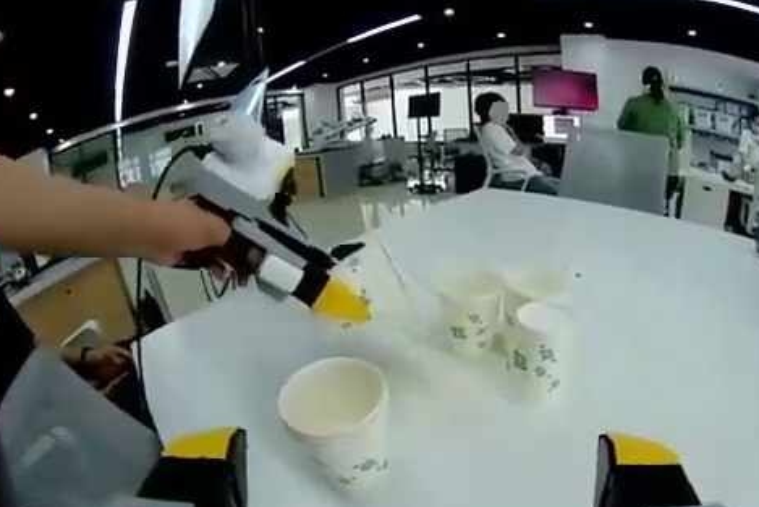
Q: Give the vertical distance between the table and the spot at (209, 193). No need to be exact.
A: ~222 mm
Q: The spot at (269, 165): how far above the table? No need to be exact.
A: ~233 mm
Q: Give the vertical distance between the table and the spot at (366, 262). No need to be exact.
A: ~139 mm
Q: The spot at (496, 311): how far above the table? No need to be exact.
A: ~62 mm
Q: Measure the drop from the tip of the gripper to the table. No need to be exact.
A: ~143 mm
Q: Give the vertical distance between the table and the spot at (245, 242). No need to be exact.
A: ~181 mm
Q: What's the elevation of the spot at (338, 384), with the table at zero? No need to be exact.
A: ~82 mm
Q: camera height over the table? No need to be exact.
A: ~248 mm
